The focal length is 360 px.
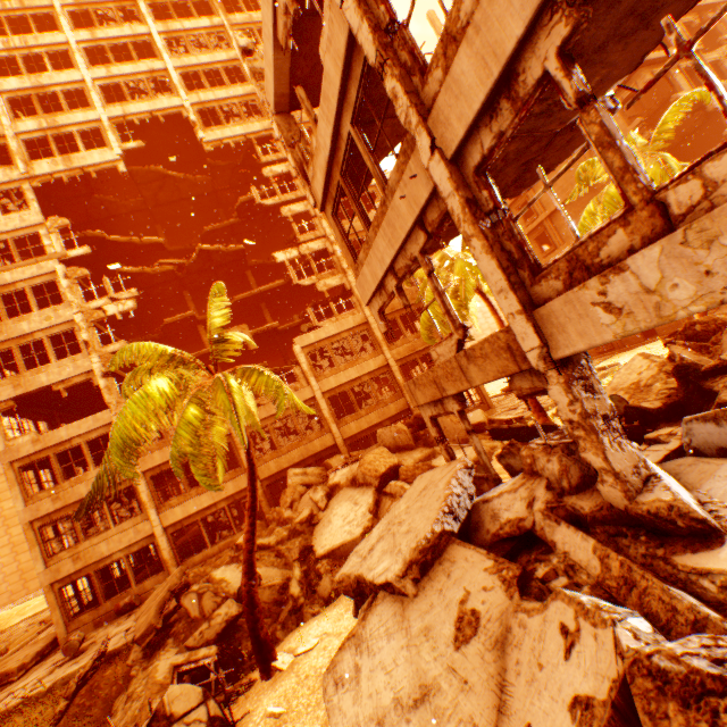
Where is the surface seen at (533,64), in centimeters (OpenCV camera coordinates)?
(166, -292, 355)

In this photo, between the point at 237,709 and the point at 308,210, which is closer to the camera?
the point at 237,709

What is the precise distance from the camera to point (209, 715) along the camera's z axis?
601 cm

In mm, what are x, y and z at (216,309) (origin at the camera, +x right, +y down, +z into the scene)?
(-4142, -1519, 10234)

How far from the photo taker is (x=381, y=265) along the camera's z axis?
8.02 metres

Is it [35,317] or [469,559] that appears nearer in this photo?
[469,559]

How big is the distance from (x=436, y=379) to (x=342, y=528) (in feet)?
26.2

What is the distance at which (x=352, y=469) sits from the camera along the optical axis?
16.5 m

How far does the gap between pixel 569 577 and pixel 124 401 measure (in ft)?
69.5

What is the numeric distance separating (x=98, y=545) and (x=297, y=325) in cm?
1716

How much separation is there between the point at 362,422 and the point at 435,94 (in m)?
18.2

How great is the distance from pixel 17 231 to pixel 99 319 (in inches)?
263

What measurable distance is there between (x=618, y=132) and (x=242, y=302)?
27.2 meters

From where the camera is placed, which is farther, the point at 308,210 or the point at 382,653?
the point at 308,210

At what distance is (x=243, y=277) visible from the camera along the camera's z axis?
30484 millimetres

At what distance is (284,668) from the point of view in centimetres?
745

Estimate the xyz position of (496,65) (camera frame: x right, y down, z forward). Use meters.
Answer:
(1.39, -3.10, 3.78)

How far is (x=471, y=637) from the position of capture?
14.5 feet

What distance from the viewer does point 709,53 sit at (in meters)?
22.9

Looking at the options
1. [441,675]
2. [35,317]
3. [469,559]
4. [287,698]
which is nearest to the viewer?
[441,675]

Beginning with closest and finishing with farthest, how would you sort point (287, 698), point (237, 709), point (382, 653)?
point (382, 653), point (287, 698), point (237, 709)

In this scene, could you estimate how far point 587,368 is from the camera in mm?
4660

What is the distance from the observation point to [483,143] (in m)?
4.44
